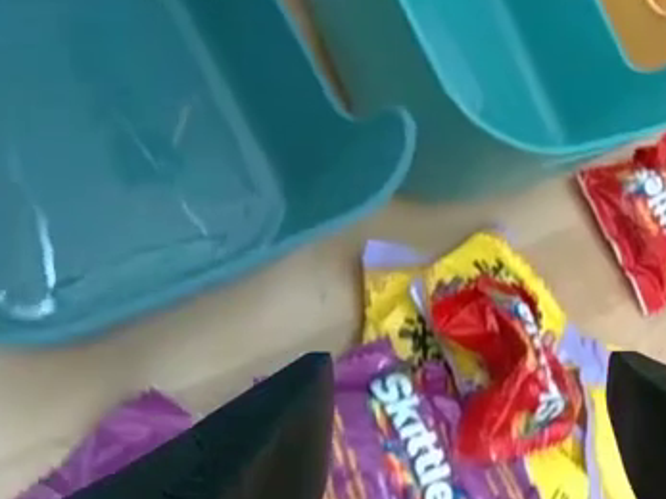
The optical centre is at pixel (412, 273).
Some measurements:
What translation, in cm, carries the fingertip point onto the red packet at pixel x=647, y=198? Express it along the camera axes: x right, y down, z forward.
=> [11.2, -5.8, 21.3]
